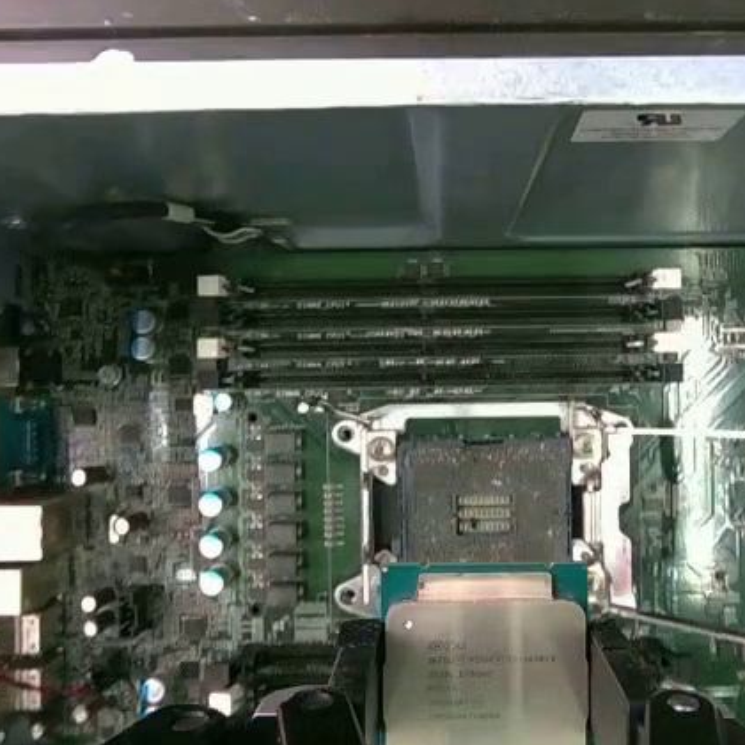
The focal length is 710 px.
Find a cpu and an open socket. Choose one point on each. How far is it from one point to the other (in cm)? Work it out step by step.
Cpu: pixel (479, 689), depth ≈ 14.7 cm
Open socket: pixel (481, 497), depth ≈ 23.9 cm
Difference in the image plane ≈ 2.4 cm
Depth difference = 23.9 - 14.7 = 9.2 cm
Distance = sqrt(difference in the image plane^2 + depth difference^2) = sqrt(2.4^2 + 9.2^2) = 9.5 cm
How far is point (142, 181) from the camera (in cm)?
17.1
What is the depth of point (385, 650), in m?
0.148
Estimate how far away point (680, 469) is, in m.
0.242
